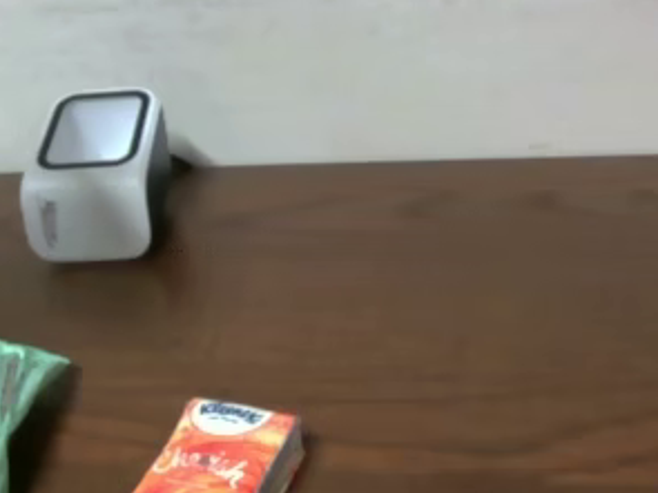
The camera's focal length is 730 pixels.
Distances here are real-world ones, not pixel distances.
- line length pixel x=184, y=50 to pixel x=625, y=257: 36.3 centimeters
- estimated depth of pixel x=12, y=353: 35.4 centimeters
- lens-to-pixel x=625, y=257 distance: 45.4 centimeters
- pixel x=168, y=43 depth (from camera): 57.8 centimeters
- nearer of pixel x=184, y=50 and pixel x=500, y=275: pixel x=500, y=275
